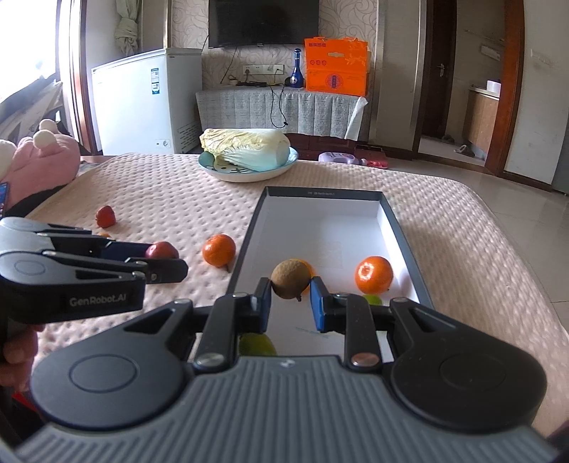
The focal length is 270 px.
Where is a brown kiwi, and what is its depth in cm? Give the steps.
Pixel: (290, 277)
Edges: (279, 297), (301, 259)
Apparent span = √((301 - 279)² + (297 - 259)²) = 44 px
Real span ≈ 2.4 cm
Depth = focal length × real span / apparent span = 270 × 2.4 / 44 = 14.7 cm
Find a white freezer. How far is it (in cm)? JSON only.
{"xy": [142, 100], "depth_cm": 159.6}
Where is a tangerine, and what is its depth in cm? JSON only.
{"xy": [374, 275], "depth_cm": 24.1}
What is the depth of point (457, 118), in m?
2.79
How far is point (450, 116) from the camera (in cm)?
280.7
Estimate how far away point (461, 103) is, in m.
2.67
